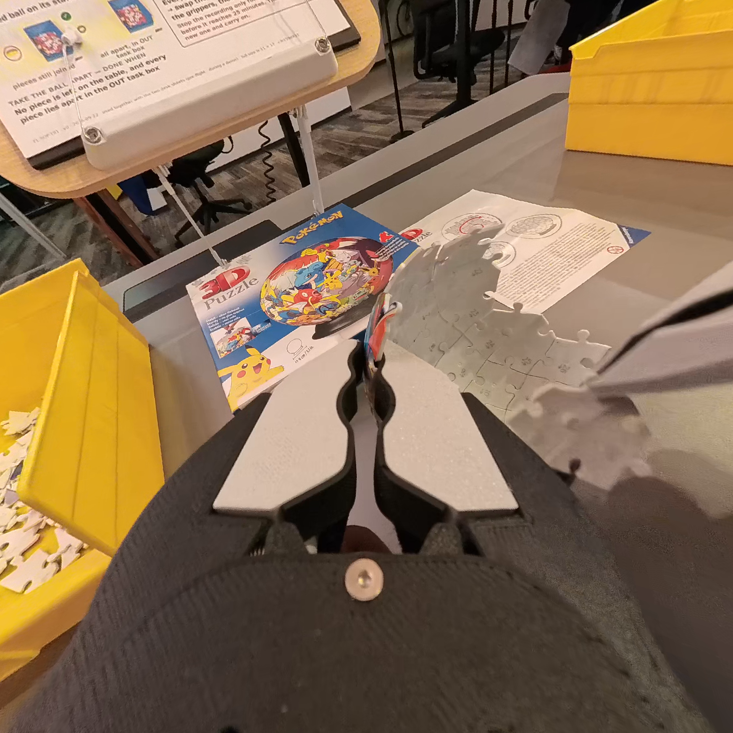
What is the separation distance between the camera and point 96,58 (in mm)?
236

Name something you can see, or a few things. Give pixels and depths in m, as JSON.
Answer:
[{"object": "instruction stand", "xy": [166, 79], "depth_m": 0.243}, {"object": "half-built puzzle ball", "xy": [456, 317], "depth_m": 0.183}, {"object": "table", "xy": [594, 190], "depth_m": 0.336}, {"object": "yellow bin", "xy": [650, 91], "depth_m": 0.311}]

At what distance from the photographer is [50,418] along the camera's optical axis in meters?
0.15

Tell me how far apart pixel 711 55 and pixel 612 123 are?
0.09 m

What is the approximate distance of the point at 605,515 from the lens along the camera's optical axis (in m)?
0.15

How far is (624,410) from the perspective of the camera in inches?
5.14

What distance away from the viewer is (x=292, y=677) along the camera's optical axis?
40mm

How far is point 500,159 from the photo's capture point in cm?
44.7

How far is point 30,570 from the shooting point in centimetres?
20.4

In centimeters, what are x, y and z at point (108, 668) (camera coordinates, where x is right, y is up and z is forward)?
(-3.4, -4.0, 4.1)

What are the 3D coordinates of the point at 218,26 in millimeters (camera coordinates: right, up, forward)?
(-122, 280, 253)

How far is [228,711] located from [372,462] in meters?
0.17

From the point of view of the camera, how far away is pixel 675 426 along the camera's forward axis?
17.1 cm

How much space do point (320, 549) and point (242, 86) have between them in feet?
1.10

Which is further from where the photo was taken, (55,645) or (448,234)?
(448,234)

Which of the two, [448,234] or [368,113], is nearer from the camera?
[448,234]

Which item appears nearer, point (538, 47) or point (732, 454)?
point (732, 454)

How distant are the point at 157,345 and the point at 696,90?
23.70 inches
